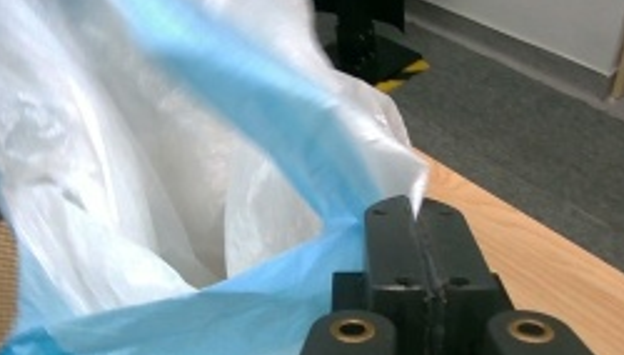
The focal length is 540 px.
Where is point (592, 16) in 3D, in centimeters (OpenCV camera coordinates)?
(75.3, -43.3, 141.1)

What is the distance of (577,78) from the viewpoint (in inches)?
60.54

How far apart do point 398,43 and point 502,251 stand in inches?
57.51

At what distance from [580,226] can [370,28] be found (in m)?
0.878

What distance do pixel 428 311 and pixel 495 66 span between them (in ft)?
5.708

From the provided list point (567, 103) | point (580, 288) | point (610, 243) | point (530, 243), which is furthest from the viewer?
point (567, 103)

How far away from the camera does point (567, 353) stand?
62mm

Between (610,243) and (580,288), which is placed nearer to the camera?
(580,288)

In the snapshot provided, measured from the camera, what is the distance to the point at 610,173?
1281 mm

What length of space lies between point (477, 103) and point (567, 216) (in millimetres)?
477

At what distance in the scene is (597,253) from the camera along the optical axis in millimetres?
1122

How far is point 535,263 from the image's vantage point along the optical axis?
446mm

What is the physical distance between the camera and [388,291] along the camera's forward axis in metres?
0.077

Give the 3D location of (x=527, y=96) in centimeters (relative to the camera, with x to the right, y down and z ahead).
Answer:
(63.2, -23.7, 154.9)

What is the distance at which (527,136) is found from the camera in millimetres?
1427

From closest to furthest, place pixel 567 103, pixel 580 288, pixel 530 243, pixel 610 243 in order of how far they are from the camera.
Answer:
pixel 580 288 → pixel 530 243 → pixel 610 243 → pixel 567 103

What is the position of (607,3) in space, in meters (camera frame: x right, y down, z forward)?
(0.766, -0.450, 1.359)

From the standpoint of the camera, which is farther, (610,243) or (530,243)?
(610,243)

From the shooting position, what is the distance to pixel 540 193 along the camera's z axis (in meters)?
1.271

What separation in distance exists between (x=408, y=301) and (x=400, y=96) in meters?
1.611

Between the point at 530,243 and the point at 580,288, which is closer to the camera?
the point at 580,288

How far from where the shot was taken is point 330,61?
5.831ft

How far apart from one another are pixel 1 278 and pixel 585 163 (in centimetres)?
126.6
